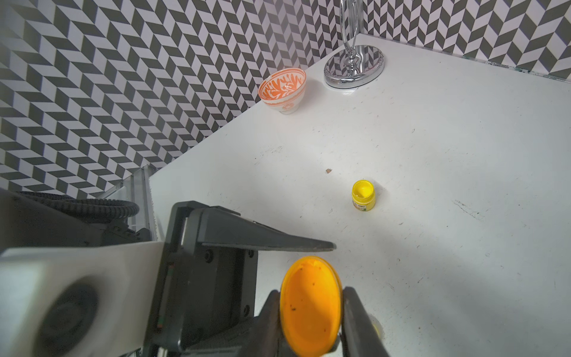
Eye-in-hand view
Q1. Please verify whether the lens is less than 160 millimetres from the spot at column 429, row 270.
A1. nope

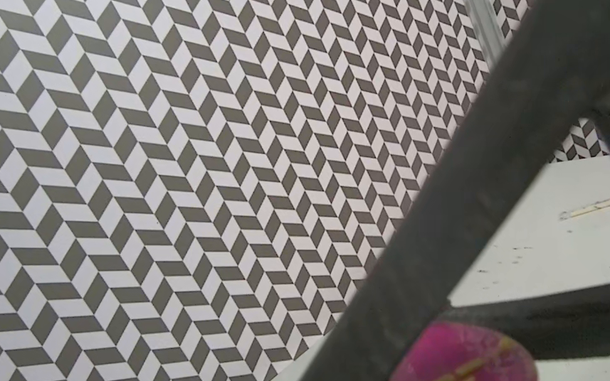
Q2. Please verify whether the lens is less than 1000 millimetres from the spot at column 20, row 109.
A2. yep

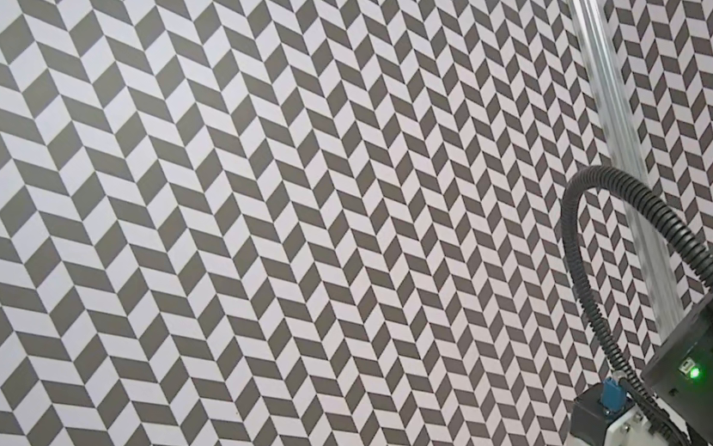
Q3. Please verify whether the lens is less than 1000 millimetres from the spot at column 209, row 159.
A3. yep

